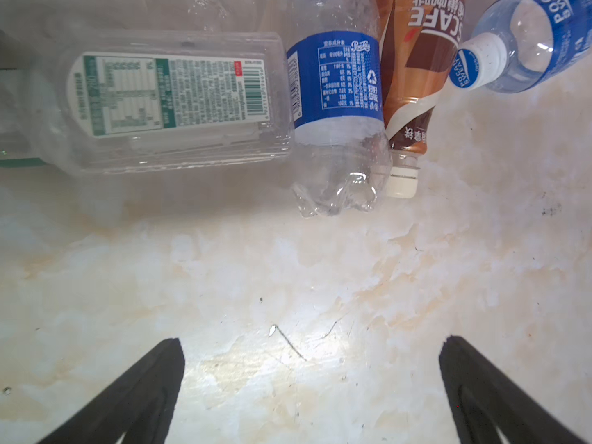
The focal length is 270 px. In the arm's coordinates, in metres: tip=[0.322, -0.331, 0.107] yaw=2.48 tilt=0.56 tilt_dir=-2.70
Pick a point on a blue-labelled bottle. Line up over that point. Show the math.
Blue-labelled bottle: pixel (539, 30)
Spot straight below the gripper: (268, 283)
Gap right in the picture ≈ 0.163 m
Gap up in the picture ≈ 0.152 m
Picture right, in the arm's axes = (cos(yaw), sin(yaw)) = (cos(2.48), sin(2.48)) = (-0.789, 0.614)
Picture up, in the arm's axes = (-sin(yaw), cos(yaw)) = (-0.614, -0.789)
Move = gap right × picture right + gap up × picture up = 0.163 × (-0.789, 0.614) + 0.152 × (-0.614, -0.789) = (-0.222, -0.020) m
Goal = tip + move = (0.322, -0.331) + (-0.222, -0.020) = (0.100, -0.351) m
Distance to move = √((-0.222)² + (-0.020)²) = 0.223 m
Lined up to begin with (within 0.02 m)? 0.223 ≥ 0.02, so no
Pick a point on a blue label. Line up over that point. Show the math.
Blue label: pixel (334, 60)
Spot straight below the gripper: (268, 283)
Gap right in the picture ≈ 0.024 m
Gap up in the picture ≈ 0.117 m
Picture right, in the arm's axes = (cos(yaw), sin(yaw)) = (cos(2.48), sin(2.48)) = (-0.789, 0.614)
Picture up, in the arm's axes = (-sin(yaw), cos(yaw)) = (-0.614, -0.789)
Move = gap right × picture right + gap up × picture up = 0.024 × (-0.789, 0.614) + 0.117 × (-0.614, -0.789) = (-0.091, -0.078) m
Goal = tip + move = (0.322, -0.331) + (-0.091, -0.078) = (0.231, -0.409) m
Distance to move = √((-0.091)² + (-0.078)²) = 0.120 m
Lined up to begin with (within 0.02 m)? 0.120 ≥ 0.02, so no
